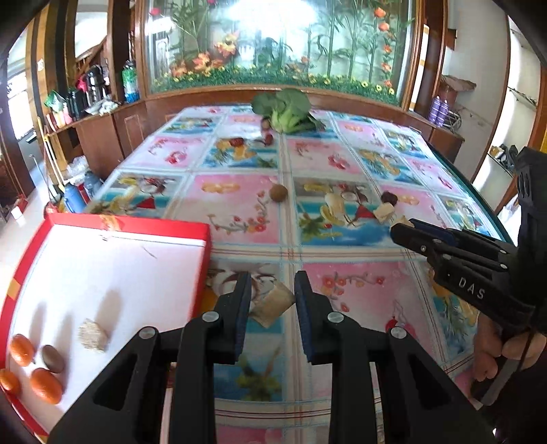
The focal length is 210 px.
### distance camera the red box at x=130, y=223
Roughly 179 mm from the viewpoint.

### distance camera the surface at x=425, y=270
Roughly 193 mm from the viewpoint.

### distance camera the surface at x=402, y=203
Roughly 279 mm from the viewpoint.

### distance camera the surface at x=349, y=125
Roughly 494 mm from the viewpoint.

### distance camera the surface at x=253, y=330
Roughly 149 mm from the viewpoint.

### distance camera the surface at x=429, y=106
Roughly 1047 mm from the viewpoint.

